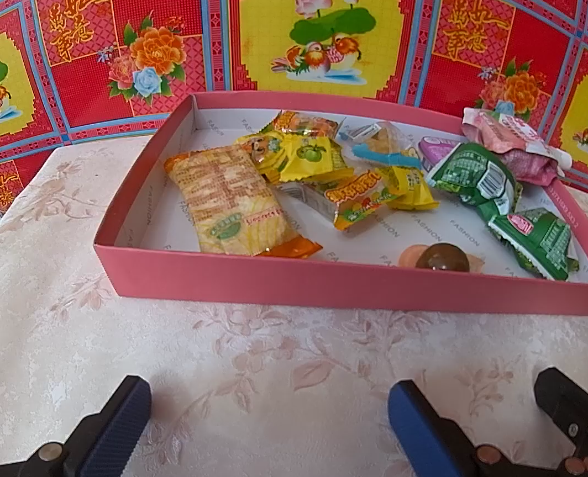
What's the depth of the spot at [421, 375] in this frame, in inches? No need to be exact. 5 in
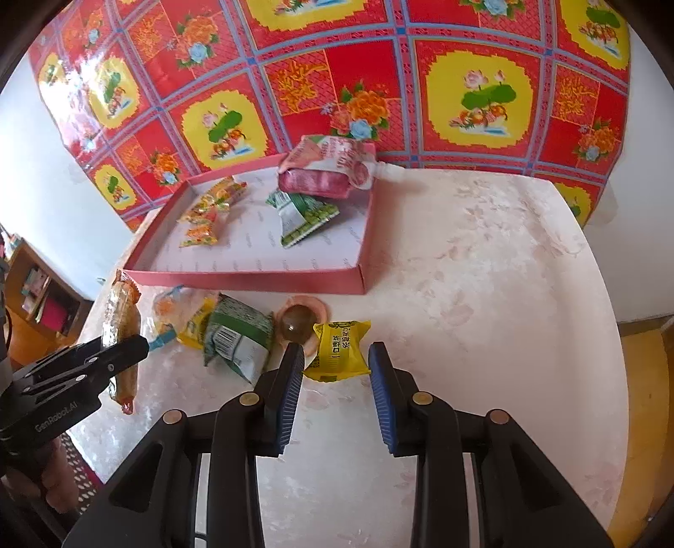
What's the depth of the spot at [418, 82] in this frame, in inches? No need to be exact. 7 in
